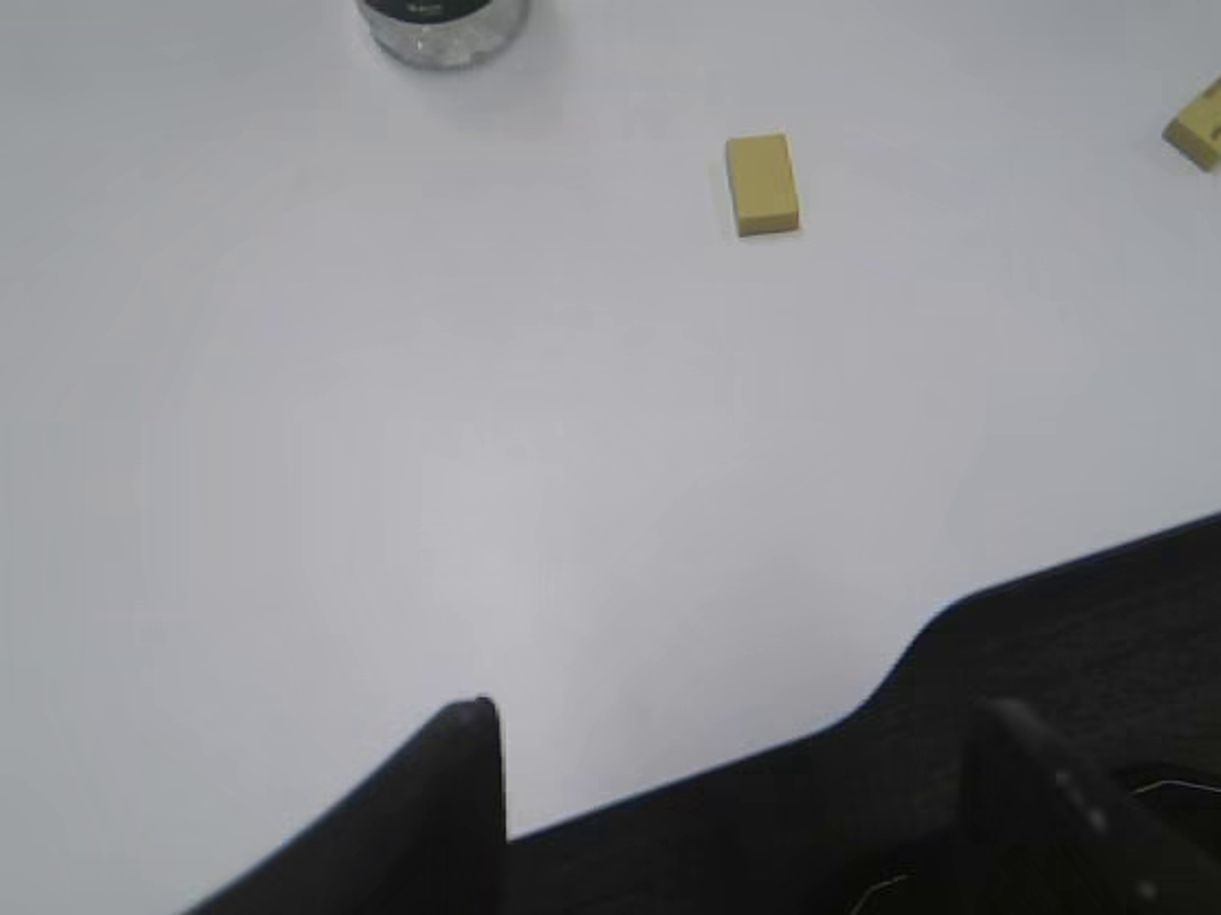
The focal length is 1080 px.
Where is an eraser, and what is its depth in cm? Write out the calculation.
Position in the image: (764, 181)
Opposite edges: (754, 137), (771, 234)
Size in pixels = √((771 − 754)² + (234 − 137)²) = 98 px
Physical size ≈ 3.5 cm
Depth = focal length × physical size ÷ size in pixels = 1080 × 3.5 ÷ 98 = 38.6 cm
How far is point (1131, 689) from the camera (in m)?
1.046
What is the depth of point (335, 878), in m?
0.082
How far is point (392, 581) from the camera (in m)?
0.331
